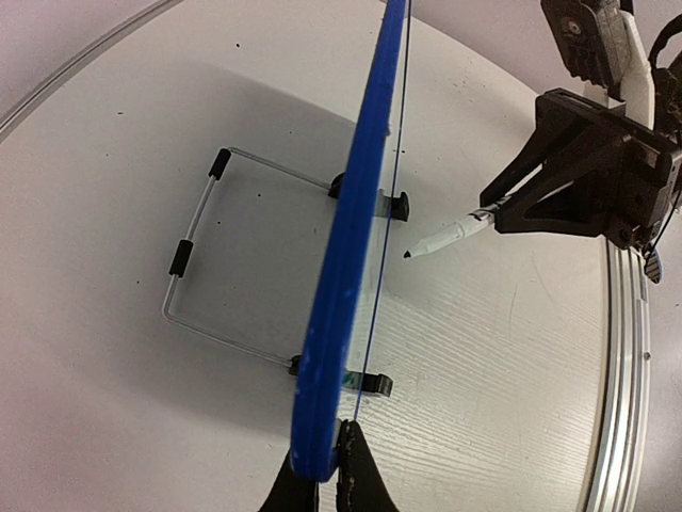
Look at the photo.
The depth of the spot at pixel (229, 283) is 0.26m.
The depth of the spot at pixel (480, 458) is 0.25m.
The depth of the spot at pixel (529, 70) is 0.55m.
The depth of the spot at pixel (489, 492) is 0.24m.
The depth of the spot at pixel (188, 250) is 0.25m.
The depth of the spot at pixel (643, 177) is 0.14m.
